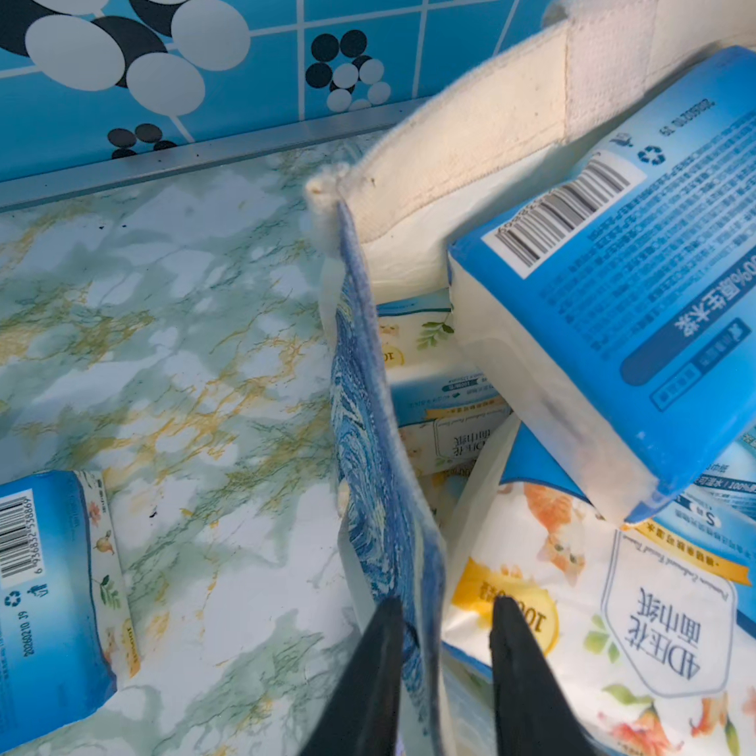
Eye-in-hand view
Query: If I flick the canvas bag at (502, 133) sideways toward whichever left-or-right border of the image is closest, does it go right or left?
Result: right
Query: If an object at the centre and the blue pack at (655, 294) were listed from right to left, would the blue pack at (655, 294) be listed before or after the centre object?
Result: before
